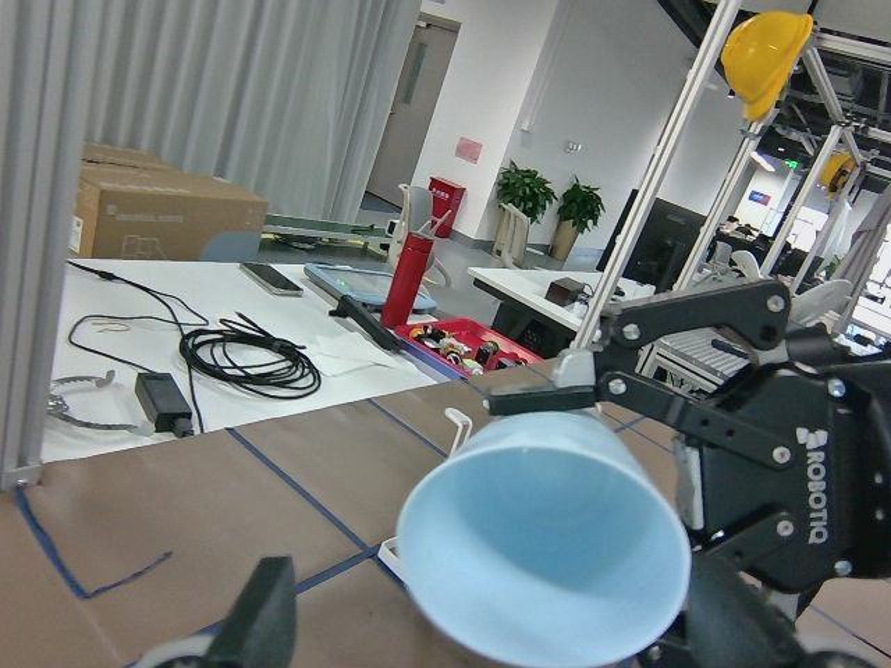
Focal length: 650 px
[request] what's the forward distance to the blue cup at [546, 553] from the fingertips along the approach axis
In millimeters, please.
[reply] 39mm more.
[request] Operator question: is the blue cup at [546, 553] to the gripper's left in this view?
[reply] No
